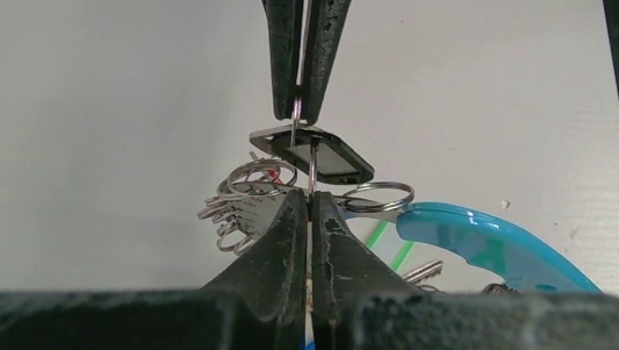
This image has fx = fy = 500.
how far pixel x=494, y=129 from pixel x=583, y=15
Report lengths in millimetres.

111 millimeters

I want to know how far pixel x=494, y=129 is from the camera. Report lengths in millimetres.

315 millimeters

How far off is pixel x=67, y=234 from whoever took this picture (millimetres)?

346 millimeters

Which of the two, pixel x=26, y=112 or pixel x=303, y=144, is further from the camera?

Pixel x=26, y=112

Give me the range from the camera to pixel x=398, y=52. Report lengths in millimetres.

352 millimeters

